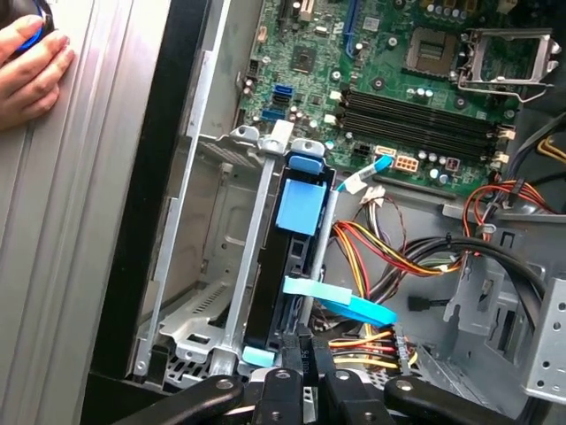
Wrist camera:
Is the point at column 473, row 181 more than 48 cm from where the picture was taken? Nope.
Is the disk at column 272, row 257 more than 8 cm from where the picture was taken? Yep.
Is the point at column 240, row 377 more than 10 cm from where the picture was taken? Yep.
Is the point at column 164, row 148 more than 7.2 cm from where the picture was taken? Yep.
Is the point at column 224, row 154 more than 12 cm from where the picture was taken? Yep.
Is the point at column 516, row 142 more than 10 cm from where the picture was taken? Yep.
